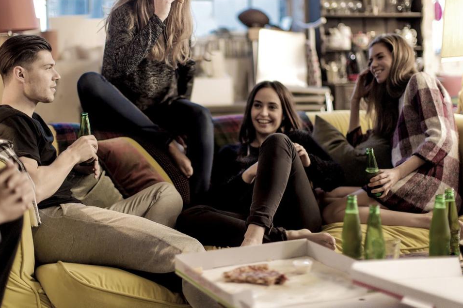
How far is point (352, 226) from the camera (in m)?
1.53
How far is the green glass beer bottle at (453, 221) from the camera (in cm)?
178.0
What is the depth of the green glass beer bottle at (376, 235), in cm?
150.8
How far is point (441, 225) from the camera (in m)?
1.58
